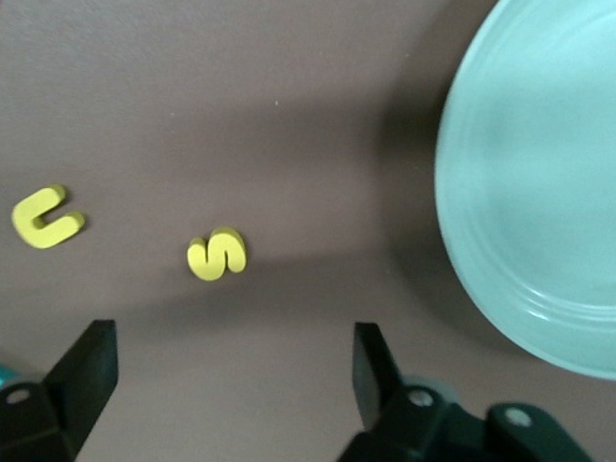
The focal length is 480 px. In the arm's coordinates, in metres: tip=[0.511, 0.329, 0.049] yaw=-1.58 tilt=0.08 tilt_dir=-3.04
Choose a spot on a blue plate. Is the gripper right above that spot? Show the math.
Blue plate: at (550, 147)
Where the gripper would land: (244, 270)
Error right in the image ≈ 0.131 m
Error up in the image ≈ 0.056 m
Image right, in the arm's axes = (cos(yaw), sin(yaw)) = (cos(-1.58), sin(-1.58)) = (-0.009, -1.000)
Image up, in the arm's axes = (-sin(yaw), cos(yaw)) = (1.000, -0.009)
Move = error right * image right + error up * image up = 0.131 * (-0.009, -1.000) + 0.056 * (1.000, -0.009) = (0.055, -0.132) m
Target = tip + move = (0.511, 0.329) + (0.055, -0.132) = (0.566, 0.197) m
Length of the move = sqrt(0.055^2 + (-0.132)^2) = 0.143 m
Lined up (within 0.02 m)? 0.143 >= 0.02, so no
